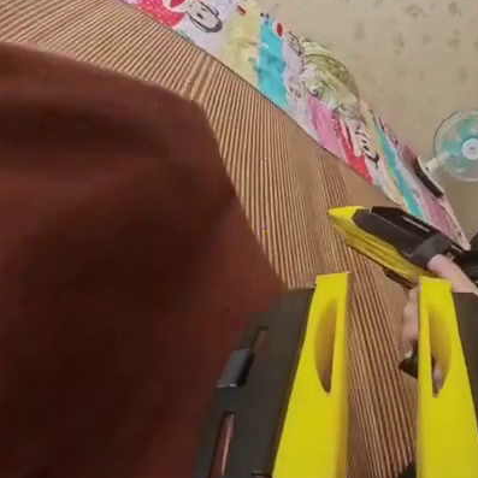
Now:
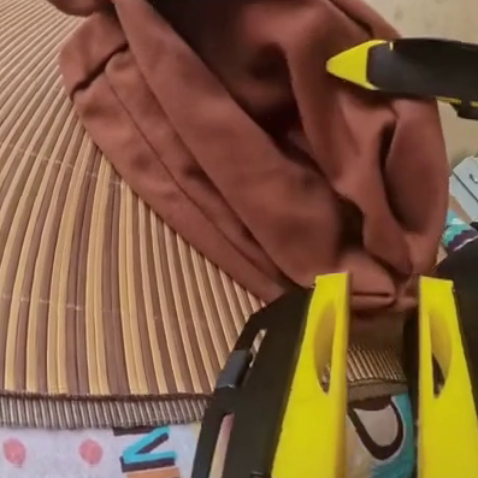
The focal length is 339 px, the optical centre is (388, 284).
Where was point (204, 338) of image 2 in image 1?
out of view
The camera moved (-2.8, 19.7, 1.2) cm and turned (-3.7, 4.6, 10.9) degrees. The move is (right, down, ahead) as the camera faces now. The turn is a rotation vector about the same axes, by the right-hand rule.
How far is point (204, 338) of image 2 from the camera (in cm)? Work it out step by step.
Same point in image 1: out of view, so can't triangulate
Depth by eye ~ 18.2 cm
